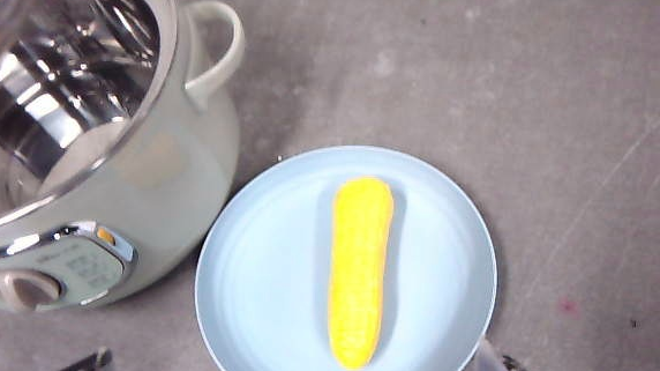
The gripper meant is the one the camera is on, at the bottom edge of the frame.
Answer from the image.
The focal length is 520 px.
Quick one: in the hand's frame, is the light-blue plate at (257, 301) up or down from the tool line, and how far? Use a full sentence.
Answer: The TCP, moving up or down in gripper coordinates to center on the light-blue plate at (257, 301), needs to go 0.087 m down.
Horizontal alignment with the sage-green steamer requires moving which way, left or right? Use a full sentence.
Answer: To reach the sage-green steamer, the hand has to go left.
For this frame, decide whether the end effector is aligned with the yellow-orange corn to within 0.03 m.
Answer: No
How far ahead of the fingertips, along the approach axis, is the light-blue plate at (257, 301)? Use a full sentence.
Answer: Moving straight along its axis, the tool tip reaches the level of the light-blue plate after 0.221 m.
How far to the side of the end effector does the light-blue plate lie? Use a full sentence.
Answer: The left-right offset of the light-blue plate with respect to the end effector is 0.029 m left.
